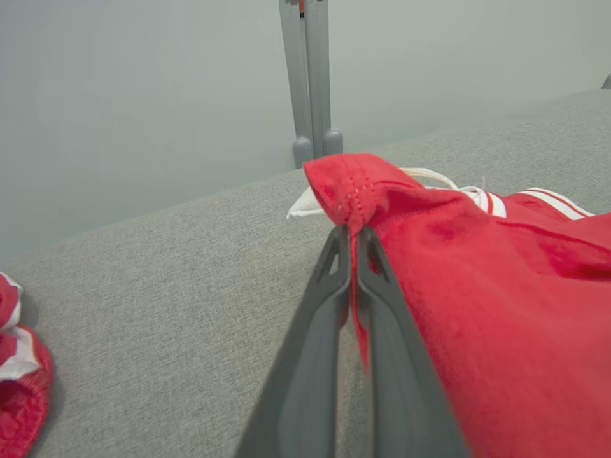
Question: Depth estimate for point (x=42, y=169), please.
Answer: 499 millimeters

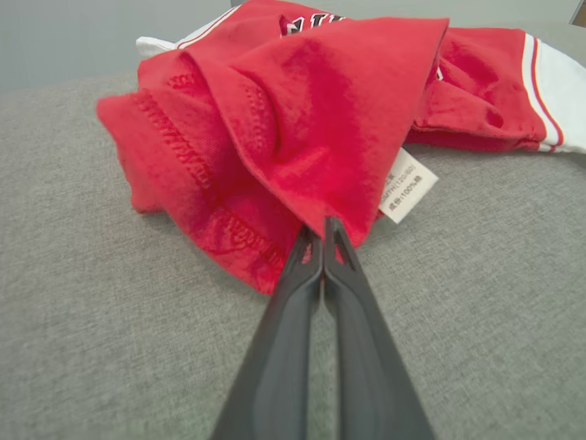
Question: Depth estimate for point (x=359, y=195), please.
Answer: 112 millimeters

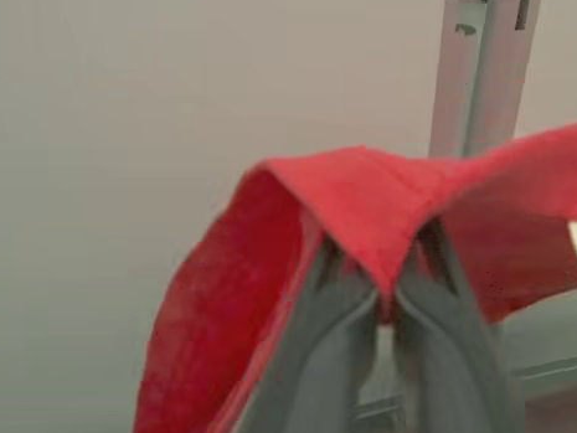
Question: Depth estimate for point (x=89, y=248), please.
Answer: 447 millimeters

